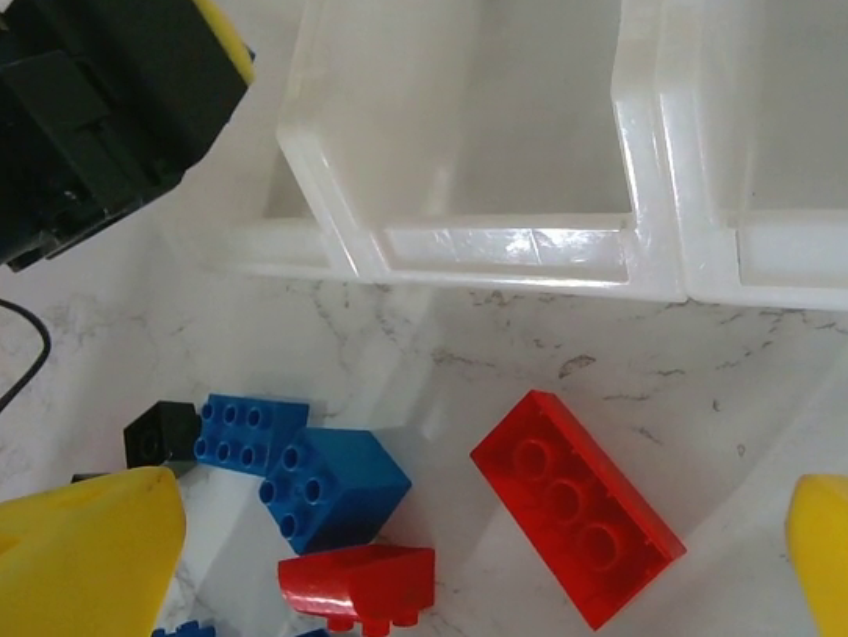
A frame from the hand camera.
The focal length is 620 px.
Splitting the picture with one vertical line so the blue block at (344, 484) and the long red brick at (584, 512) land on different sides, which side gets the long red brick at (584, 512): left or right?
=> right
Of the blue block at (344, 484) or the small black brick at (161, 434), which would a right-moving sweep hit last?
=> the blue block
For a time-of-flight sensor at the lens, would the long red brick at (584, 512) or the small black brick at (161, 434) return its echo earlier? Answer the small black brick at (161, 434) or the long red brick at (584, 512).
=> the long red brick
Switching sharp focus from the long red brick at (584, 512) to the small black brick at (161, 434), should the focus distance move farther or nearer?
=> farther
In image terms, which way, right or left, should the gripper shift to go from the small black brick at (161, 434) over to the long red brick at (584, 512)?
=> right
